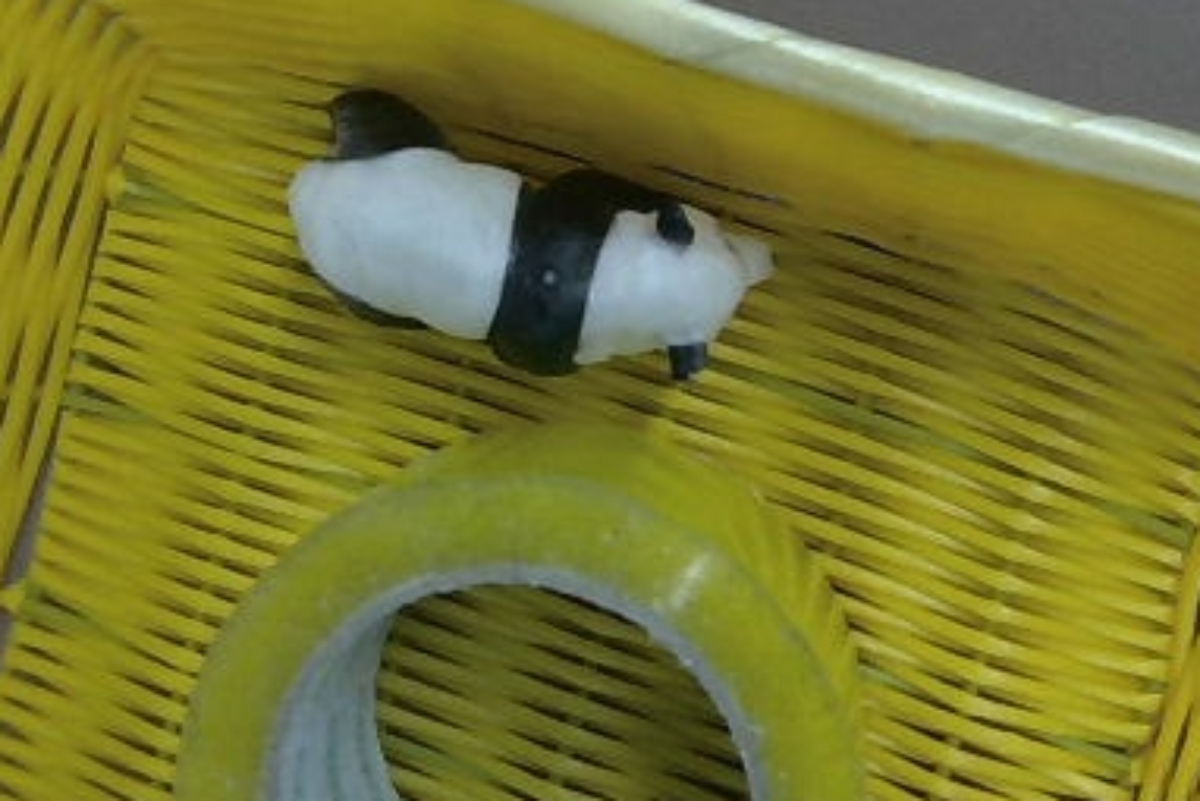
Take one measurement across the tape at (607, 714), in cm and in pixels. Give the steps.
Actual size ≈ 10.8 cm
Edges: (190, 714), (856, 714)
Size in the image = 856 - 190 = 666 px
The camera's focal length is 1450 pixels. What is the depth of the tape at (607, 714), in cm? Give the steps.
Depth = focal length · actual size / size in the image = 1450 · 10.8 / 666 = 23.5 cm
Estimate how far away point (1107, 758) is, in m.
0.267
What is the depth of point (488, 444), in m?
0.265
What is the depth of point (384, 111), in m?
0.258
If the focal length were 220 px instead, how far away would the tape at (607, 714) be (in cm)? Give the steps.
Depth = focal length · actual size / size in the image = 220 · 10.8 / 666 = 3.6 cm
